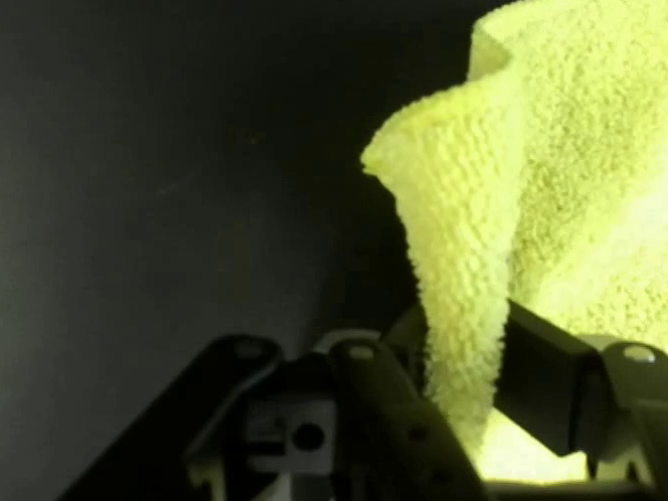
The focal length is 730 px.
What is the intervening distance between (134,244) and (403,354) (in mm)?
89

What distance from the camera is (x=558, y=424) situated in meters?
0.131

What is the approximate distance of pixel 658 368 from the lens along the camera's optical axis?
124 millimetres

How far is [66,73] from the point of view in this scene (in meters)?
0.179

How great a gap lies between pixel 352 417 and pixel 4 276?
0.120 metres

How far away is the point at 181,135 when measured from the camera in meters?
0.185

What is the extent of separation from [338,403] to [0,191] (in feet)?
0.380

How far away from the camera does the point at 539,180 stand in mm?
180

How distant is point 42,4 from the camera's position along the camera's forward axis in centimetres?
17.5

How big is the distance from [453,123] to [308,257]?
2.68 inches

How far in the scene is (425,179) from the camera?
0.465 feet

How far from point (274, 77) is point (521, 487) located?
0.119m

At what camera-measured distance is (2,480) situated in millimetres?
205

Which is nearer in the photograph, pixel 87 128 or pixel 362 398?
pixel 362 398

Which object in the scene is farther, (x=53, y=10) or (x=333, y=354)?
(x=53, y=10)

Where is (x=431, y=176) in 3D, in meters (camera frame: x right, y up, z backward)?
(0.019, 0.014, -0.141)

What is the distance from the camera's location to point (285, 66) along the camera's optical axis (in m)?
0.182

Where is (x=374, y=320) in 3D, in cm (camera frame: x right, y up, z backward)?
(1.1, -1.9, -20.0)

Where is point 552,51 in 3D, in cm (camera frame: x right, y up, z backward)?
(5.3, 4.8, -17.6)

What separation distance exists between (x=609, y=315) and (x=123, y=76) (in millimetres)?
137
